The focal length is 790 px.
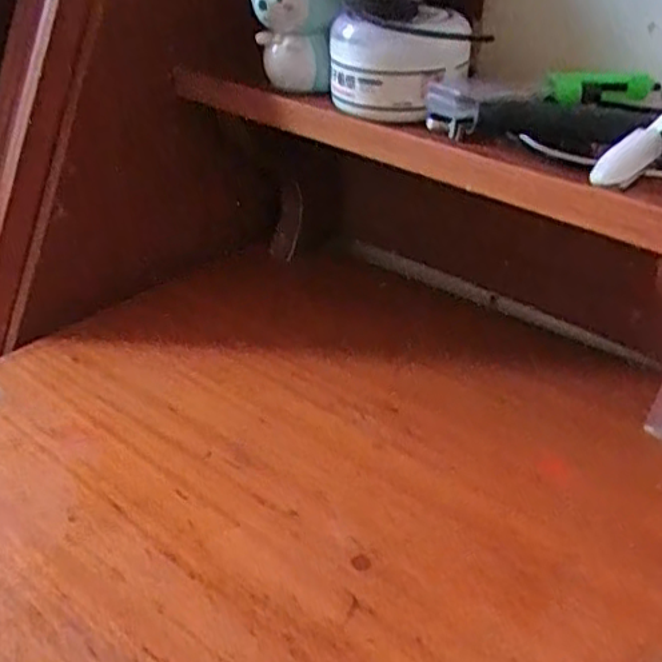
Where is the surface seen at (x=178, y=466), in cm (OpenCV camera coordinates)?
(-9.4, 8.3, 48.8)

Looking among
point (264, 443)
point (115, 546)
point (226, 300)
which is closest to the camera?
point (115, 546)

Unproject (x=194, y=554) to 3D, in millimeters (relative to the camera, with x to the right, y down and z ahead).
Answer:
(-75, 123, 437)

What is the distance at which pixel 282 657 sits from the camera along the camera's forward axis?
1.248 ft

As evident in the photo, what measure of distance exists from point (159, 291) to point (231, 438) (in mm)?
251

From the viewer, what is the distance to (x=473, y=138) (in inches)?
18.51

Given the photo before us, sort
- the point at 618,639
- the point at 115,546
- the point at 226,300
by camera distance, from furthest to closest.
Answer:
the point at 226,300
the point at 115,546
the point at 618,639

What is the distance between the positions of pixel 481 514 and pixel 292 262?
34.5 centimetres

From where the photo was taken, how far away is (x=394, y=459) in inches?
19.71

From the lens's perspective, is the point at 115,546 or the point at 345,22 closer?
the point at 115,546

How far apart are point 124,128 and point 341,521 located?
0.304 metres

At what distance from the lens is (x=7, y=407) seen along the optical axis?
1.765ft

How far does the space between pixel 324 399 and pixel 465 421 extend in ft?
0.321

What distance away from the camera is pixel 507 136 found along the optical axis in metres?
0.467

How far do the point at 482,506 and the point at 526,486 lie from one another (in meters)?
0.037

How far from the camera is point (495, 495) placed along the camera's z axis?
0.483 m

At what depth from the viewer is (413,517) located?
0.465 meters

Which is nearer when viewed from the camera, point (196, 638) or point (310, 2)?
point (196, 638)

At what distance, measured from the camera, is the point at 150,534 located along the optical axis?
1.458ft

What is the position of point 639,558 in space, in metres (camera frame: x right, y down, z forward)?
(0.169, 0.125, 0.436)

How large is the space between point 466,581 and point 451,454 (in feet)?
0.340

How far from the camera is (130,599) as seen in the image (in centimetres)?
40.9

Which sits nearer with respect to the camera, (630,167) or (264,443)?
(630,167)
